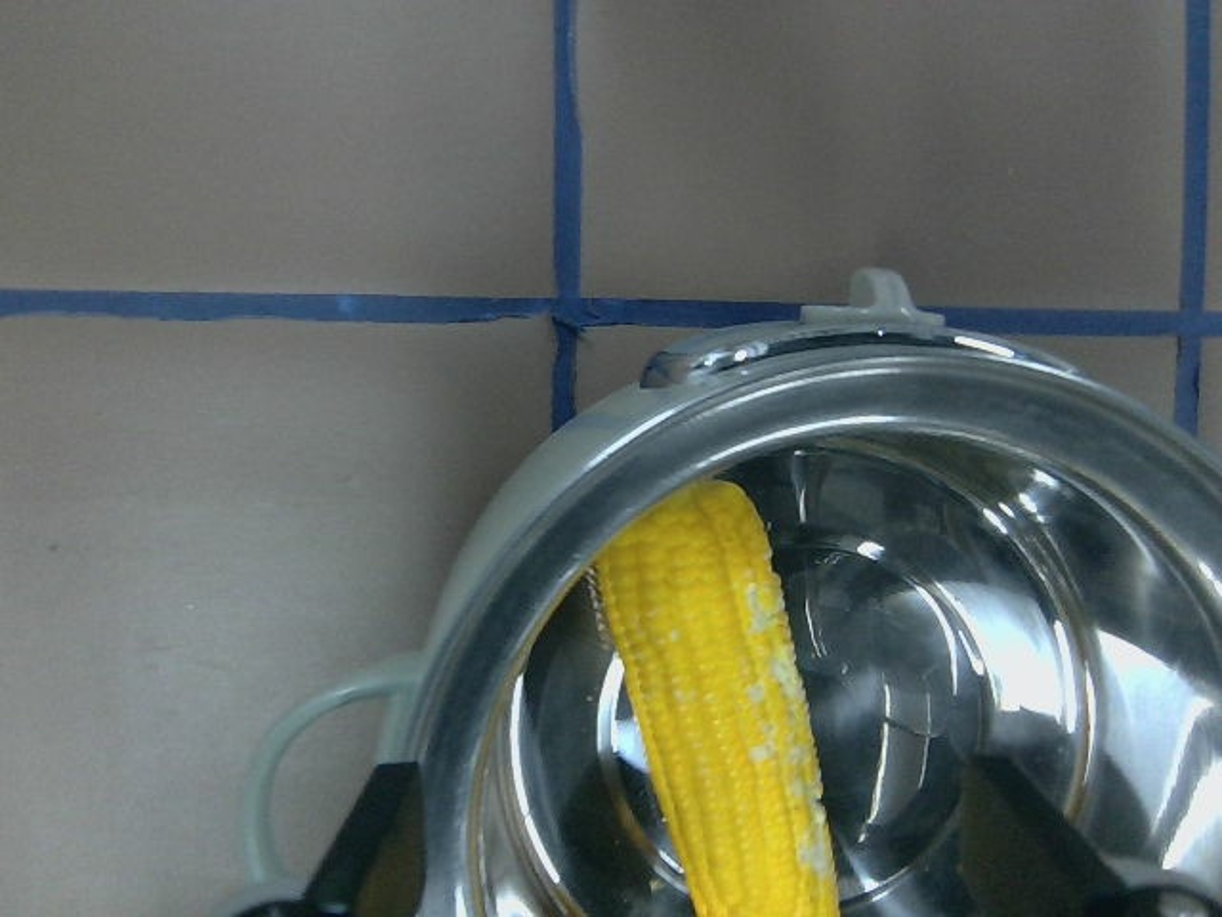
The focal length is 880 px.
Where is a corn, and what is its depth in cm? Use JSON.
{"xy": [694, 606], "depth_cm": 25.0}
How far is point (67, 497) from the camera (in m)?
0.330
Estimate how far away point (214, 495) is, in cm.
33.3
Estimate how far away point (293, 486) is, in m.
0.335
